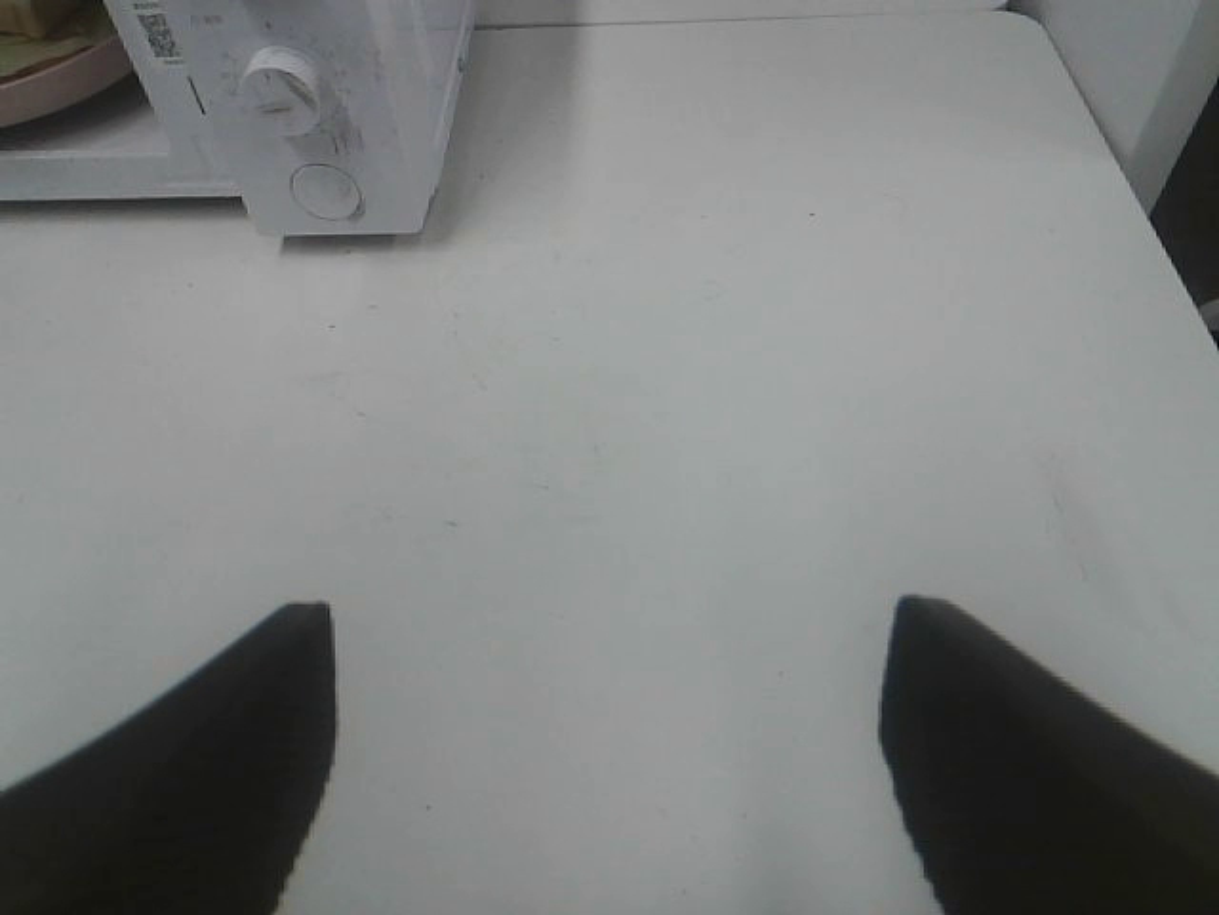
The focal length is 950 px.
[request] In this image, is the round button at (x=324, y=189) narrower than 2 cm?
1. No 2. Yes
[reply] 1
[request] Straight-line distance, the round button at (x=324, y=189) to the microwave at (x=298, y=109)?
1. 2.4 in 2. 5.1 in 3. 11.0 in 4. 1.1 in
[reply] 1
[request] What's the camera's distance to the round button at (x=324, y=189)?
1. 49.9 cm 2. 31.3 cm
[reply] 1
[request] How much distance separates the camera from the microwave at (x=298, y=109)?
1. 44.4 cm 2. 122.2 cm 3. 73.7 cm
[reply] 1
